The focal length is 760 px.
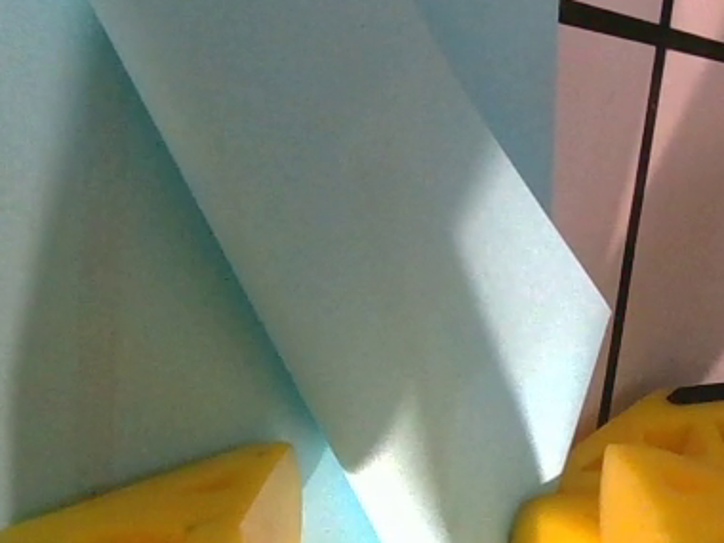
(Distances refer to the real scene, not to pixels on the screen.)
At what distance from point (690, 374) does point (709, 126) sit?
5.9cm

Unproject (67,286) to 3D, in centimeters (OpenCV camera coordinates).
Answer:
(-2.8, 0.1, 7.6)

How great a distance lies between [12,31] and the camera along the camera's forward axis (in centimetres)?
6.6

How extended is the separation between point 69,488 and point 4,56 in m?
0.04

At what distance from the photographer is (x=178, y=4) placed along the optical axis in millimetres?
71

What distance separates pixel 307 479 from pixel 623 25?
0.289 feet

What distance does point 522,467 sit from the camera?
0.12 meters

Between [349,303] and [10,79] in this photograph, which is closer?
[10,79]

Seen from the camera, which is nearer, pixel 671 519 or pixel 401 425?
pixel 671 519

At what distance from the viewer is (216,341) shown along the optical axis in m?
0.09

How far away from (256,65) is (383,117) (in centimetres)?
1.8

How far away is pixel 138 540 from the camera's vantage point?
7.6cm

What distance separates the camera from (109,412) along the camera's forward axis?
0.270ft

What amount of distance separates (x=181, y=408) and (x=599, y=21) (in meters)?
0.09

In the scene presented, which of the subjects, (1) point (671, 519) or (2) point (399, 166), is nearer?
(1) point (671, 519)

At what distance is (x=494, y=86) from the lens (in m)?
0.11

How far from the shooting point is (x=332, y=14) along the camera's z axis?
8.1 cm

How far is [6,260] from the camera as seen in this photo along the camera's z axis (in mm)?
72

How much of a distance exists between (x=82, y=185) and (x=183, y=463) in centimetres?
3.4

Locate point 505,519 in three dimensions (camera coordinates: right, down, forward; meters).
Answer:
(0.024, 0.040, 0.125)

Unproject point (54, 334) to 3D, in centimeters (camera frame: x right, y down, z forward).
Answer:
(-2.9, 0.6, 7.6)
